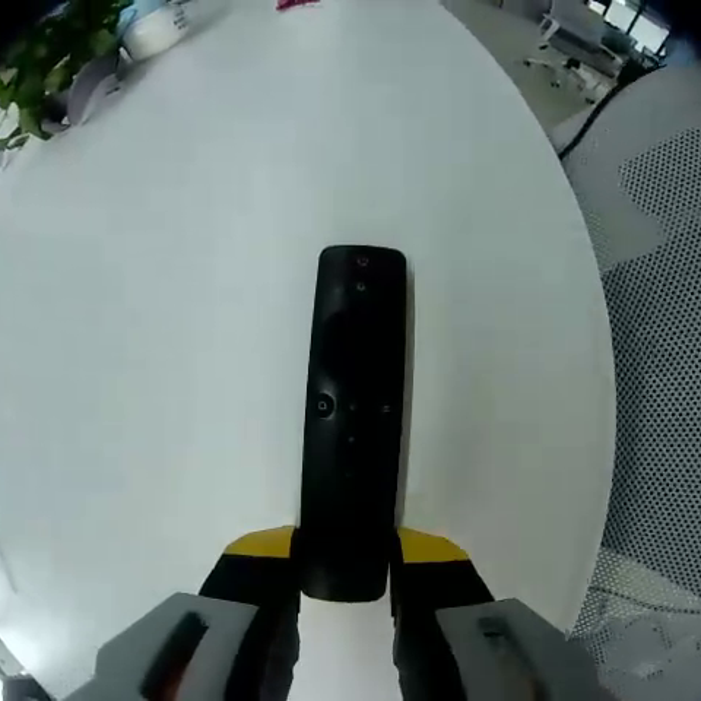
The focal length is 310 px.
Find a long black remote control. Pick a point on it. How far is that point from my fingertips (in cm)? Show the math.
Where the fingertips would meet: at (340, 493), depth ≈ 12.4 cm
Long black remote control: at (358, 317), depth ≈ 11.4 cm
Forward = object depth − fingertip depth = 11.4 − 12.4 = -1.0 cm
Right of the fingertips ≈ 0.7 cm
Down from the fingertips ≈ -7.2 cm
Total distance = √(forward² + right² + down²) = √((-1.0)² + 0.7² + (-7.2)²) = 7.3 cm
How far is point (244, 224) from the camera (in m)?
0.15
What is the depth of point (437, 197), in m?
0.14
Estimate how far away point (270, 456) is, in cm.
13.6
